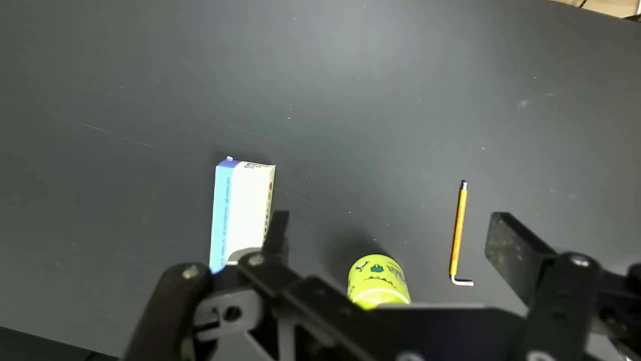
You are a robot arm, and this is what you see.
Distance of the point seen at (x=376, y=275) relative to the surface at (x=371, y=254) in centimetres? 6.3 centimeters
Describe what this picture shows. A black gripper is held over a dark surface with a blue and white box, a yellow-green cup-like object and an orange L-shaped tool on it.
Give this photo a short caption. Gripper above three small objects
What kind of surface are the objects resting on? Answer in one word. Table
